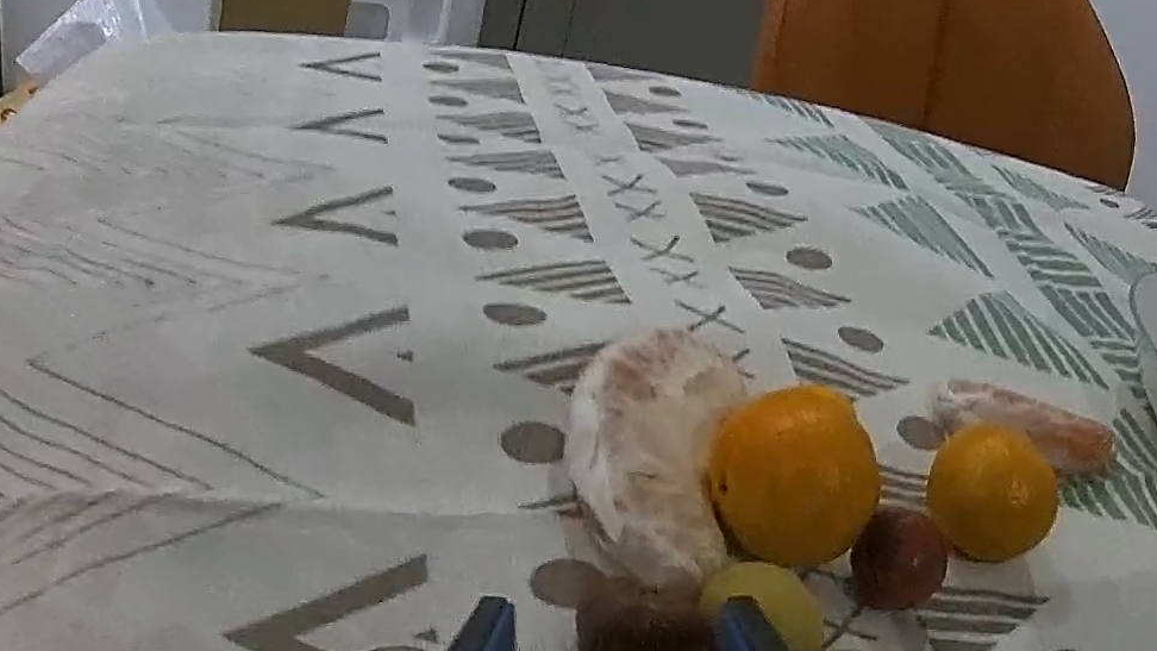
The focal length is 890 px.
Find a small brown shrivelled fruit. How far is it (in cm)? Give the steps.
Location: (899, 561)
Edges: (899, 507), (899, 608)
Apparent size = 608 - 507 = 101 px
True size ≈ 2.4 cm
Depth = focal length × true size / apparent size = 890 × 2.4 / 101 = 21.1 cm
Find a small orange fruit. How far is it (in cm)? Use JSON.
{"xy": [990, 486], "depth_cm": 21.7}
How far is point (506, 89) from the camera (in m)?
0.42
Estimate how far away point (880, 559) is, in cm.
20.2
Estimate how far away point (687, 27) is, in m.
1.64
